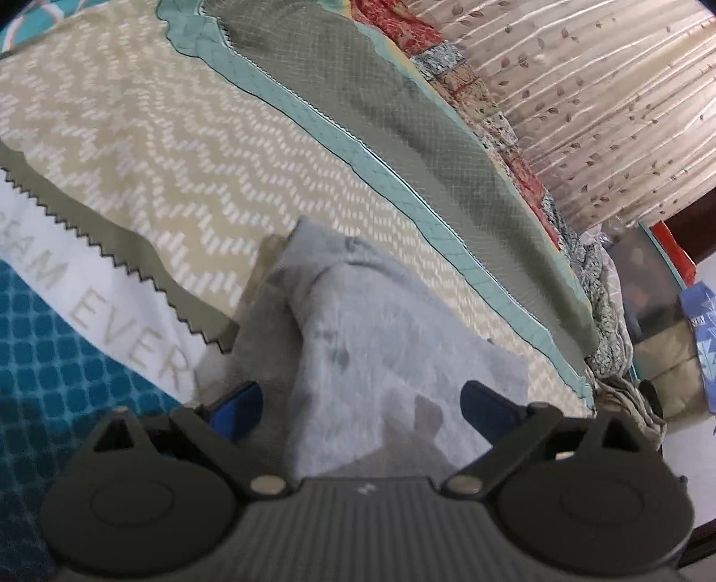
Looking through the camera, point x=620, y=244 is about 1242 millimetres away.
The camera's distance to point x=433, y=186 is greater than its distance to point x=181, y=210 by 356 millimetres.
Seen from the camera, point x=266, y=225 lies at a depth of 235 millimetres.
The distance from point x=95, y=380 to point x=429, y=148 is 580 millimetres.
